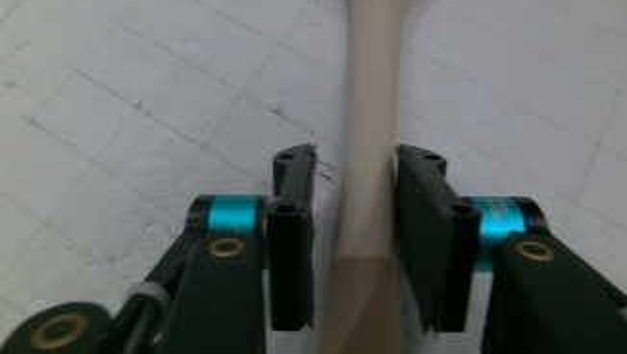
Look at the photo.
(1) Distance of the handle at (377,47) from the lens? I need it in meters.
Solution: 0.107 m
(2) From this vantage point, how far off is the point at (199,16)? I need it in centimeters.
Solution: 13.0 cm
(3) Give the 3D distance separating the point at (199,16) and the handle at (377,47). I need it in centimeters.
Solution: 6.0 cm
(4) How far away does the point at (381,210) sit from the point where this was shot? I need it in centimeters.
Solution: 9.3 cm
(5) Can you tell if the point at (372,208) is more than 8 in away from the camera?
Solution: no
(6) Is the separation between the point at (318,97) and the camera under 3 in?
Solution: no
